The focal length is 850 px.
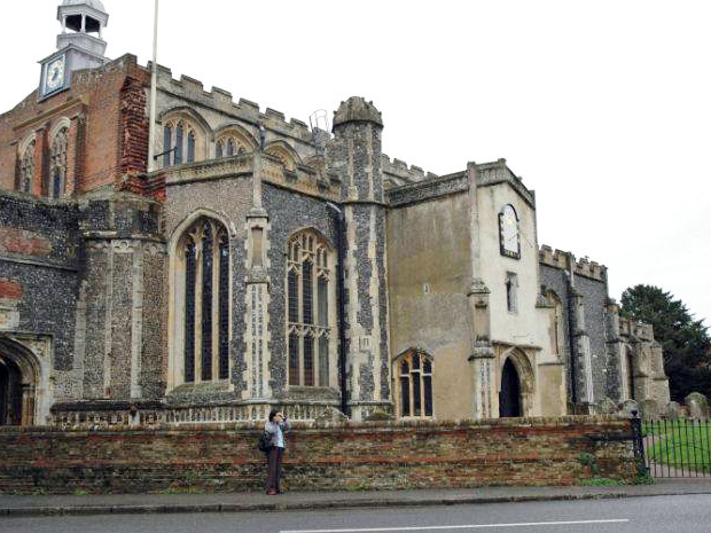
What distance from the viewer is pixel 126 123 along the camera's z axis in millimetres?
23620

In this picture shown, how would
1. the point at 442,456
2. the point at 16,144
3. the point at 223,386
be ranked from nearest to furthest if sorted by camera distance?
the point at 442,456
the point at 223,386
the point at 16,144

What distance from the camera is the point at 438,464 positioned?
44.6ft

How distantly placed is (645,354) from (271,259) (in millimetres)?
26265

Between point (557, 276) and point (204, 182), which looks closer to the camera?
point (204, 182)

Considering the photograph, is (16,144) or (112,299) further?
(16,144)

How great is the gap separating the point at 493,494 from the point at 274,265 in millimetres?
9514

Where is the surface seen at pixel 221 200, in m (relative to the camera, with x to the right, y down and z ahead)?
(-3.26, -1.62, 20.81)

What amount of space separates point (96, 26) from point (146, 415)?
15937 mm

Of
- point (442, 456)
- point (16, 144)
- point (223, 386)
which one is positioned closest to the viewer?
point (442, 456)

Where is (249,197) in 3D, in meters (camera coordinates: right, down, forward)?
(-2.54, -1.65, 20.40)

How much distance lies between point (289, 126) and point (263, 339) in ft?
38.9

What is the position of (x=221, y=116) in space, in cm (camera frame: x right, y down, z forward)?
(-422, -475, 2695)

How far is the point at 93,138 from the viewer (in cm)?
2423

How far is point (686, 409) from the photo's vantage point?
3554cm

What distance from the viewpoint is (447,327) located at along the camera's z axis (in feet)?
72.3

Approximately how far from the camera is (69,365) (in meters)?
20.9

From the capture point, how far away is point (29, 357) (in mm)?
20516

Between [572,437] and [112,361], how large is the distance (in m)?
11.7

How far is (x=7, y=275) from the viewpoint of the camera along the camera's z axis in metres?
20.3

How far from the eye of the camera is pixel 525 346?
23356 mm

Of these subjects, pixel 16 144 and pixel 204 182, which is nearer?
pixel 204 182

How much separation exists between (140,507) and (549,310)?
50.7ft
